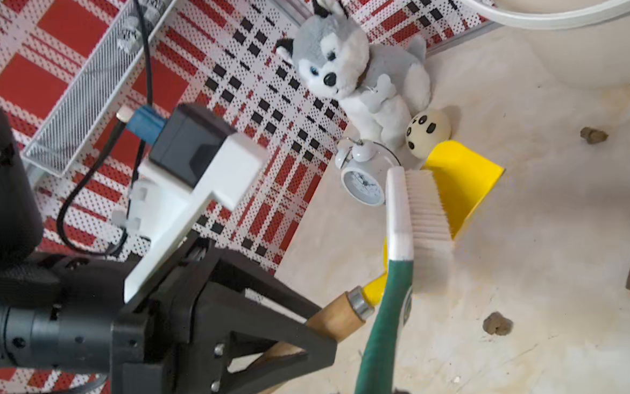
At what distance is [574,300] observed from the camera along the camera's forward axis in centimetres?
26.3

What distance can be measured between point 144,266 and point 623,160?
368 millimetres

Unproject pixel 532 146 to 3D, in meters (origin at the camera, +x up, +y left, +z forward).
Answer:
(0.052, -0.241, 0.371)

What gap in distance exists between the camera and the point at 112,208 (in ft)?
2.237

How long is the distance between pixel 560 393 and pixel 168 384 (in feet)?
0.874

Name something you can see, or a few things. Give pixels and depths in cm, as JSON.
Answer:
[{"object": "yellow blade", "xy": [465, 180], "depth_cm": 19.4}]

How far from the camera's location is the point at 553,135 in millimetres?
356

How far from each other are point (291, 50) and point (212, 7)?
28.7cm

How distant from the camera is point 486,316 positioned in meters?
0.323

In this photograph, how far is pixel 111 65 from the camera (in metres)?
0.624

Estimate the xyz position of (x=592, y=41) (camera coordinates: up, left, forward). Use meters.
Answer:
(0.119, -0.228, 0.274)

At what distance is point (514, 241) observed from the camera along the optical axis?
1.097 feet

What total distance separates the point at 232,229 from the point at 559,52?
635mm

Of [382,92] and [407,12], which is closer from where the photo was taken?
[382,92]

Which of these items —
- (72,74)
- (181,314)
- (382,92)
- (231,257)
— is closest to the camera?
(181,314)

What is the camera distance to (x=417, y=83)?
0.577 meters

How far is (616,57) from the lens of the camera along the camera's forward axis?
28.2 centimetres

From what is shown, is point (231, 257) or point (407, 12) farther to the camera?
point (407, 12)
